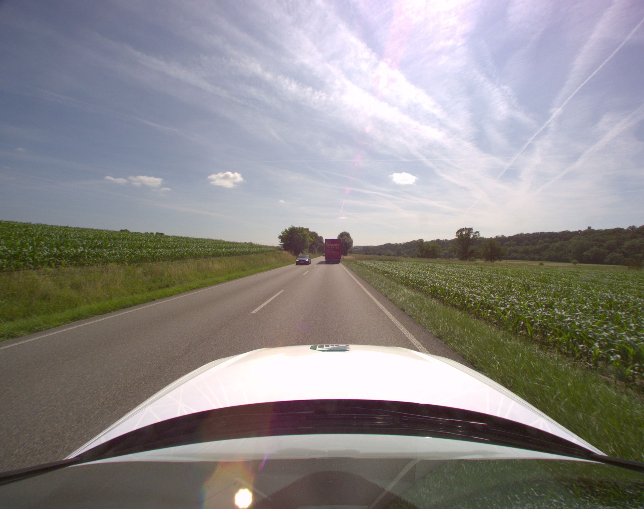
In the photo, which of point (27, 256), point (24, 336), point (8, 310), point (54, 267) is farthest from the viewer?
point (54, 267)

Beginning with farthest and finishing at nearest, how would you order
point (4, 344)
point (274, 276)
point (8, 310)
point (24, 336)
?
point (274, 276) > point (8, 310) > point (24, 336) > point (4, 344)

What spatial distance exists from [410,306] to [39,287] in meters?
11.4

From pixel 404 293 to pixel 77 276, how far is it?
1259 centimetres

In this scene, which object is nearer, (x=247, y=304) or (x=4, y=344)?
(x=4, y=344)

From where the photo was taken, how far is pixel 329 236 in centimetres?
3755

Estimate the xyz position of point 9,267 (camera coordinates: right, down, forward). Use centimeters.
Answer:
(-1144, 50, 869)

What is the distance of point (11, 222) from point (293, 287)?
3247 cm

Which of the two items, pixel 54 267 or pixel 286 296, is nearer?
pixel 286 296

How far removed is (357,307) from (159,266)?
13327 mm

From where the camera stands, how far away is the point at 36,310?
21.1 ft

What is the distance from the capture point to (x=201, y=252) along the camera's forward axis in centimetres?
2182

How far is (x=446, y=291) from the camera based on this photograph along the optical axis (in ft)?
34.1

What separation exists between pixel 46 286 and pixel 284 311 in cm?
778

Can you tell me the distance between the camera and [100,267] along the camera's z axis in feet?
38.4

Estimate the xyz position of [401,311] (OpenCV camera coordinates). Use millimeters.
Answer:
(1953, 1497, 6297)

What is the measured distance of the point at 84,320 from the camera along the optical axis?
19.3 ft

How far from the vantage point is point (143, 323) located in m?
5.48

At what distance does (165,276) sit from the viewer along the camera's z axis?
1269cm

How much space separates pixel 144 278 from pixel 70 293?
148 inches

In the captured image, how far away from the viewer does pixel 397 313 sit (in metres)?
6.14

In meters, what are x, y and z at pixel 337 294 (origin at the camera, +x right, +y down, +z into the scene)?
(0.40, 1.53, 8.89)
